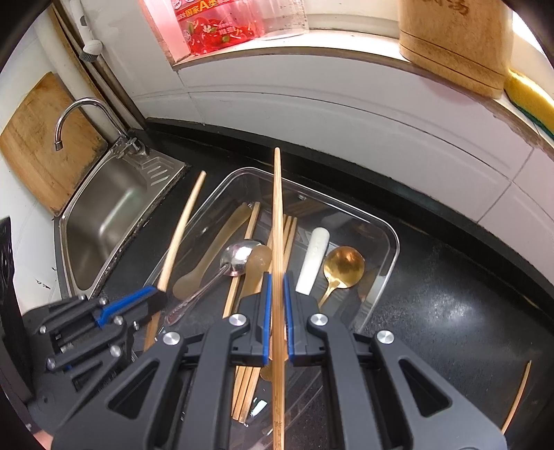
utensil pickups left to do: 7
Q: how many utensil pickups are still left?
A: There are 7 utensil pickups left.
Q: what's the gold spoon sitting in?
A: a clear plastic bin
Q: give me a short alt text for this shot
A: Gripper over a bin of kitchen utensils
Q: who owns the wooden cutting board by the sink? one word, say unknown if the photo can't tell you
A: Unknown
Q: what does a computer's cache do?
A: keeps frequently used data quick to access
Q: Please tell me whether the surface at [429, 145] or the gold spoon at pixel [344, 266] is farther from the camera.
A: the gold spoon at pixel [344, 266]
